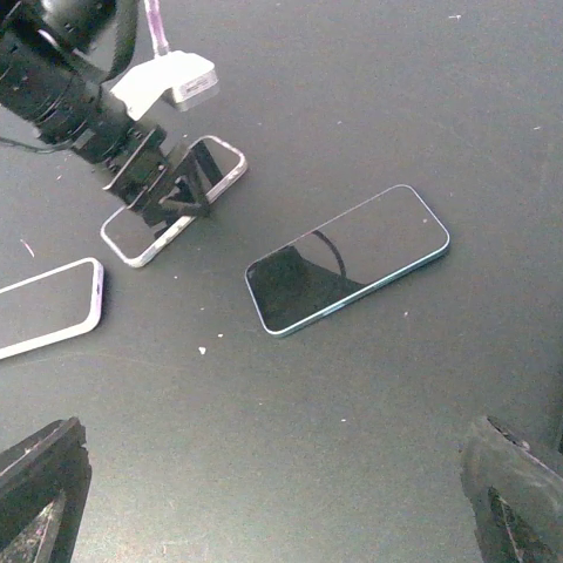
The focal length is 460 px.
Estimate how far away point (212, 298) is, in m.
0.378
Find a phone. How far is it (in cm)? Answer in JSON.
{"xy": [389, 235], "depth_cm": 33.9}
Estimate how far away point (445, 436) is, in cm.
26.6
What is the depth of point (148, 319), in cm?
39.2
